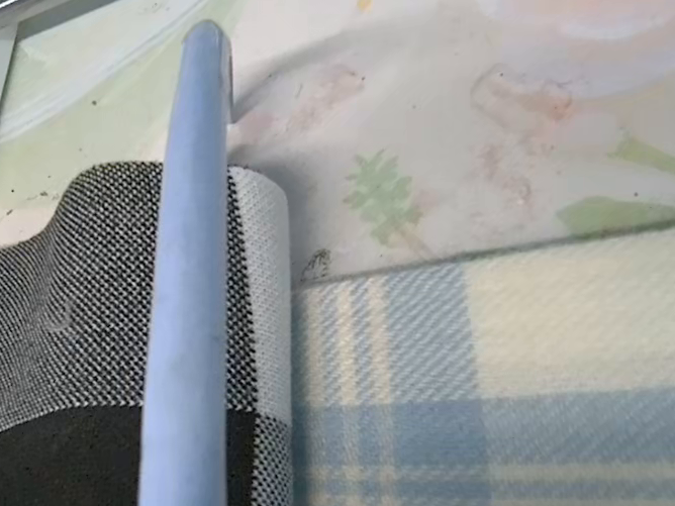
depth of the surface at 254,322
19.7cm
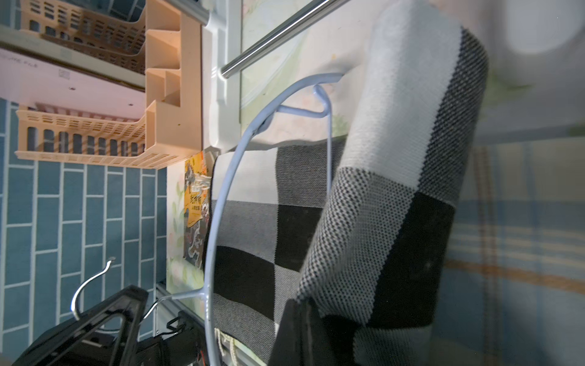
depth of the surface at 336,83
24.8cm
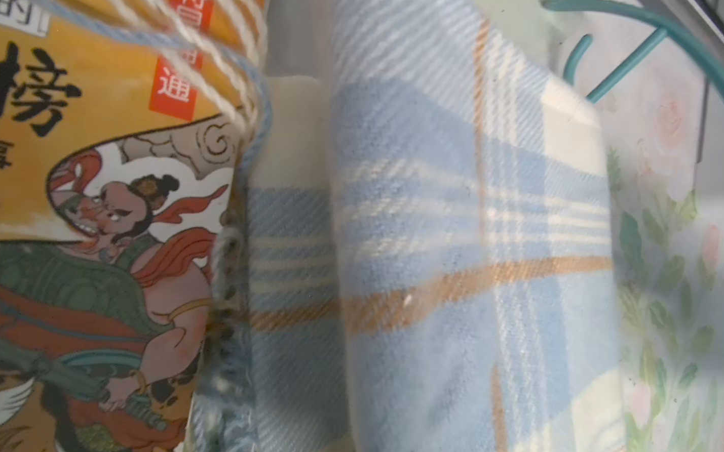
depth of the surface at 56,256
10.9cm
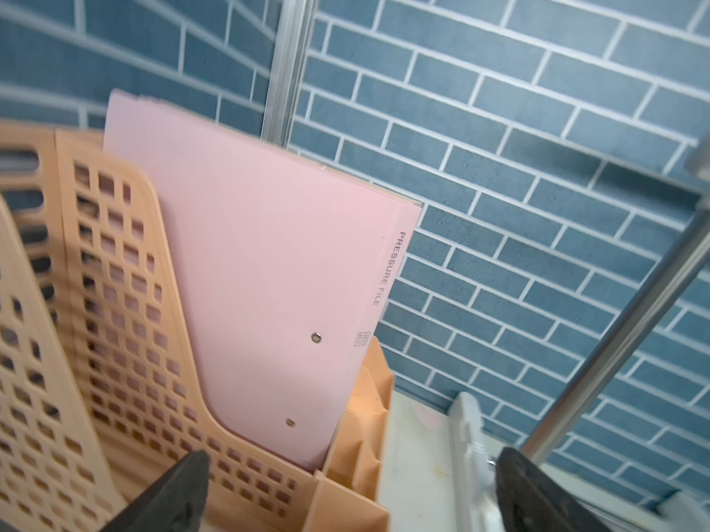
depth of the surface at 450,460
42.2cm
